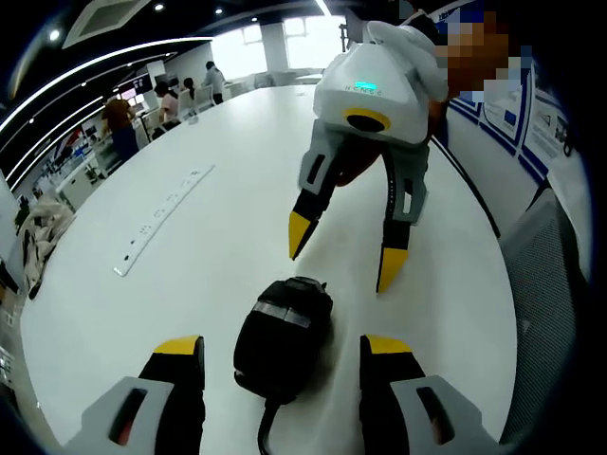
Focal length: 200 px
depth from camera for point (130,164) -> 57.7 centimeters.
I'd like the distance from the camera to point (378,324). -> 16.6 centimeters.
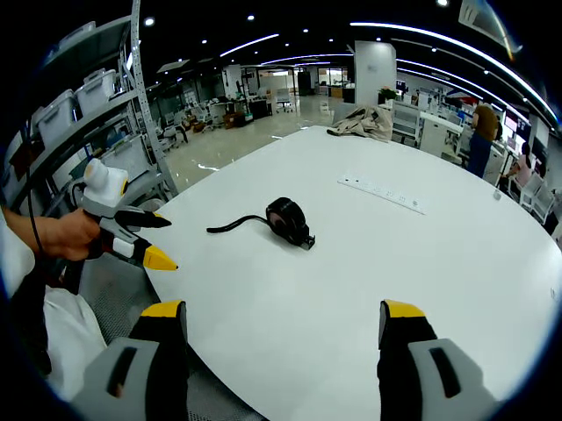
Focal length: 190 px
depth from camera for point (223,113) -> 459.1 centimeters.
I'd like the distance from the camera to point (340,342). -> 23.2 centimeters.
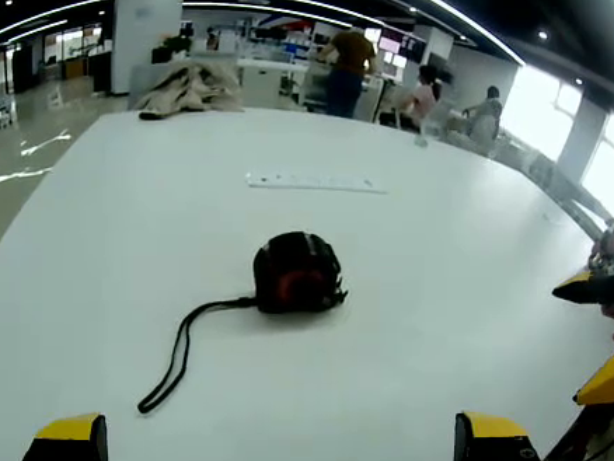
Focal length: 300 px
depth from camera for point (390,412) -> 24.1 centimeters.
I'd like the distance from the camera to point (254,100). -> 308.1 centimeters.
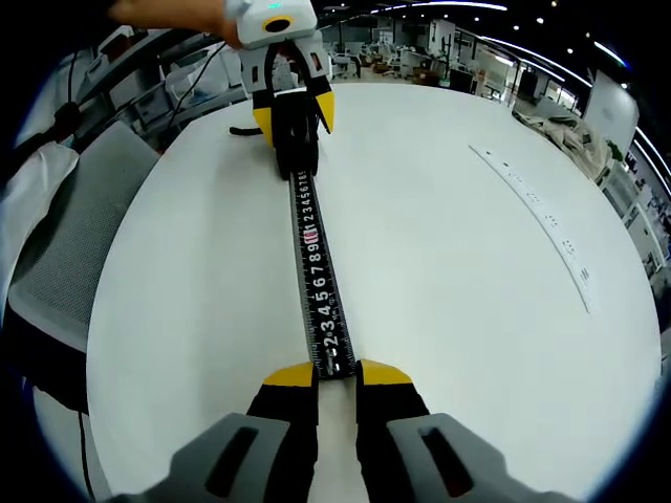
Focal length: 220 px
depth from camera for point (474,390) -> 11.0 centimeters.
I'd like the distance from the camera to point (461,422). -> 9.8 centimeters.
